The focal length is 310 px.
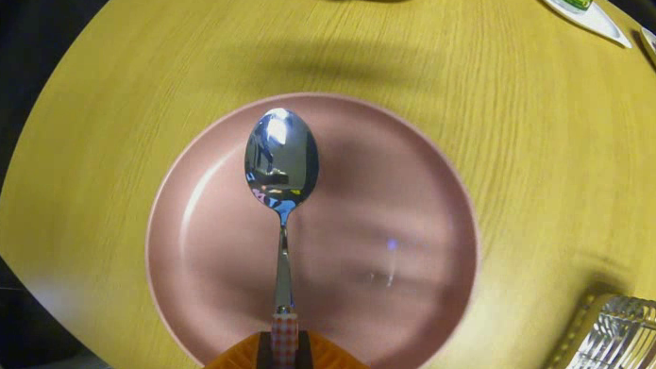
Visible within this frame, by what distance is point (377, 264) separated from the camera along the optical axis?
17.4 cm

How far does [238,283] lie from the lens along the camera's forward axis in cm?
18.4

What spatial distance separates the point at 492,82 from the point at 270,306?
240 mm

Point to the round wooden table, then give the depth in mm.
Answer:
[100,149], 254 mm

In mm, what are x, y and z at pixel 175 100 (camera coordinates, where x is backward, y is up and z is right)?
(-249, 92, -135)

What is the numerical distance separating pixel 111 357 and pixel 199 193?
0.20m

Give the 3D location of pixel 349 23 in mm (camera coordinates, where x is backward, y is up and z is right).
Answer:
(-238, 164, 24)

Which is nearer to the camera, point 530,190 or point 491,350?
point 491,350

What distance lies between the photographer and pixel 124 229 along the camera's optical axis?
221 mm

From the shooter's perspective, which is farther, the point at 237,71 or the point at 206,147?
the point at 237,71

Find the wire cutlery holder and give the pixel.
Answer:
[612, 362]

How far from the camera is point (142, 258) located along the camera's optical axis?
8.23 inches

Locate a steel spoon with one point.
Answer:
(282,168)

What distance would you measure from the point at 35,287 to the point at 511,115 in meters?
0.52

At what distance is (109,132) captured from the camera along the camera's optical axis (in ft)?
0.85

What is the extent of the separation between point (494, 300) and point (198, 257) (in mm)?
198

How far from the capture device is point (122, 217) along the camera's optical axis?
0.23m

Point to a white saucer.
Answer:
(600,24)

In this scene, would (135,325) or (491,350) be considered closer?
(491,350)

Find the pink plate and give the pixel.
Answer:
(394, 263)

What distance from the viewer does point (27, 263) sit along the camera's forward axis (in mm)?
242

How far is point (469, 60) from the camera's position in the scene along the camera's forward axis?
0.683 feet
